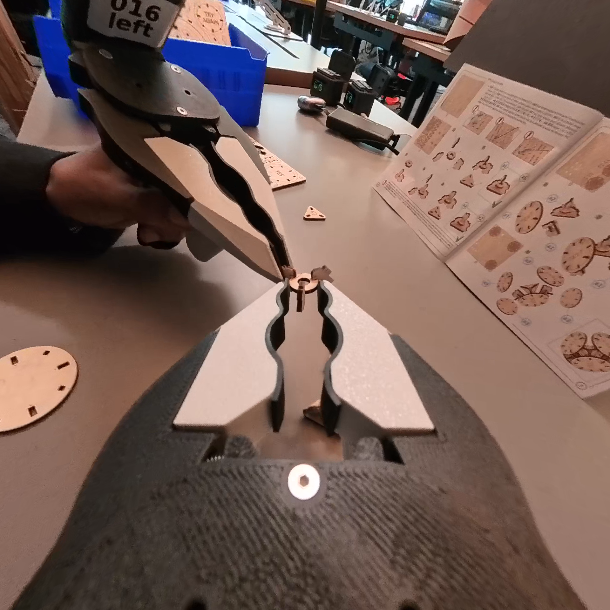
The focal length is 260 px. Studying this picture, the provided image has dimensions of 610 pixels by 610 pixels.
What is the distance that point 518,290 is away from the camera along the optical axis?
26.2 centimetres

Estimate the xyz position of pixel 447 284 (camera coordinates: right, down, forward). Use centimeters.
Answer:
(16.5, -2.3, 29.5)

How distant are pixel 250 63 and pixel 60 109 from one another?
0.289 metres

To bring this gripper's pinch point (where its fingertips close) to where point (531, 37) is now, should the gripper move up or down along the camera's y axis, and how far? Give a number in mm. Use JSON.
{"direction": "up", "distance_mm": 272}

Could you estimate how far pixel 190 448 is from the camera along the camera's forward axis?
59 millimetres

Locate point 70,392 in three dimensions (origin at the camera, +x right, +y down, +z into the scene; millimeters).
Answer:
(-148, 55, 162)

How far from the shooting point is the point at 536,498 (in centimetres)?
17.3

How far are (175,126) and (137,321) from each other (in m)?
0.138

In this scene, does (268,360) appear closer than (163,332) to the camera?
Yes

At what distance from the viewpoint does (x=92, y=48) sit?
135mm

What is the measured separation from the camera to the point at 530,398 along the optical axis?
221 mm

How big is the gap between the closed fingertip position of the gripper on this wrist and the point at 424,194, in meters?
0.285

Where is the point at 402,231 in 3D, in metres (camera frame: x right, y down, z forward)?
(0.132, -0.099, 0.347)

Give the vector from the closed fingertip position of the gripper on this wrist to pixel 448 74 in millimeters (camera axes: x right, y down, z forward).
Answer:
(931, -1480, 1509)

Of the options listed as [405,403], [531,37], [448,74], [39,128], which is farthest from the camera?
[448,74]

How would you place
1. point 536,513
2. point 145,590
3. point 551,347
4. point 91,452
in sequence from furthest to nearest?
point 551,347 > point 536,513 > point 91,452 > point 145,590

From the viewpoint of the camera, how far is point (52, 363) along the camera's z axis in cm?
16.8

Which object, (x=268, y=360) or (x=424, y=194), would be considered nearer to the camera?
(x=268, y=360)

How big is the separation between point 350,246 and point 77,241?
0.880ft

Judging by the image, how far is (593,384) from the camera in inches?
8.83

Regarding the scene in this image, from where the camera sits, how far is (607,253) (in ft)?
0.714

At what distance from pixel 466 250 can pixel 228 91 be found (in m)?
0.430

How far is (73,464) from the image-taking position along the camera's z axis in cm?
14.1

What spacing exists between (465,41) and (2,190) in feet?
1.671

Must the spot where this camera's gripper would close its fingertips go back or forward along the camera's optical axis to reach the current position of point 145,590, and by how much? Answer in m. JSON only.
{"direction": "back", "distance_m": 0.115}

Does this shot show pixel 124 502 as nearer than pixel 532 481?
Yes

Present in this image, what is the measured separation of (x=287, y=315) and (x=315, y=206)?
0.609 feet
